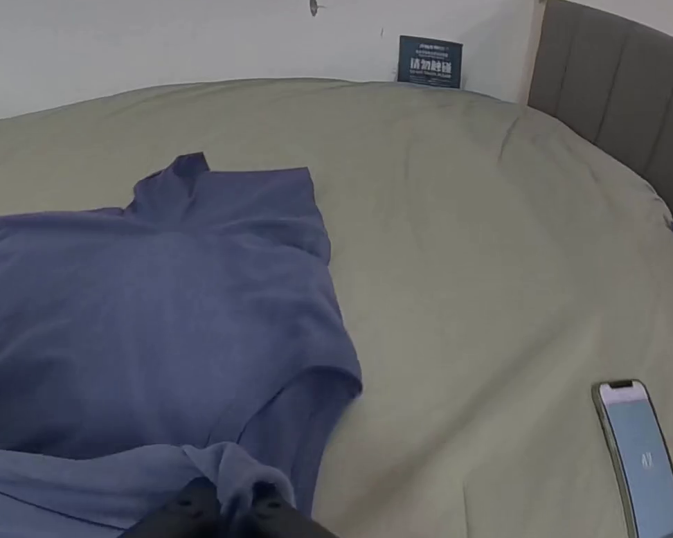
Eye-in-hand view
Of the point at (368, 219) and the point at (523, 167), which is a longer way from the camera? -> the point at (523, 167)
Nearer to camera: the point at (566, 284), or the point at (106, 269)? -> the point at (106, 269)
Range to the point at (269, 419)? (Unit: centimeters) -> about 23.5 cm
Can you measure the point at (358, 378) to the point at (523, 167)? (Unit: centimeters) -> about 47.8 cm
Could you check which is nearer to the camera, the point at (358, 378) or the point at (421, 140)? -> the point at (358, 378)
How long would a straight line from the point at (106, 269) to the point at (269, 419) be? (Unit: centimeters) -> about 20.8 cm
